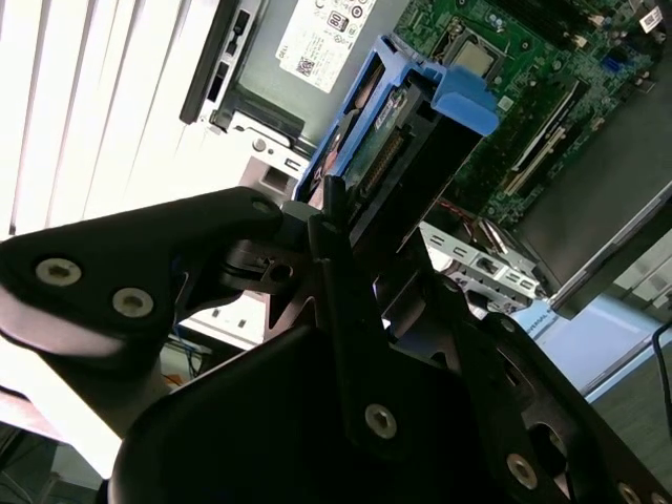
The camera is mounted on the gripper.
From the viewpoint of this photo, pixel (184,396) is 6.3 centimeters away.
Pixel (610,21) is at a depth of 37.2 centimeters.
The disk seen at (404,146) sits 12.6 centimeters from the camera.
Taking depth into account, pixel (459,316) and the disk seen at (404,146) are 5.3 centimeters apart.
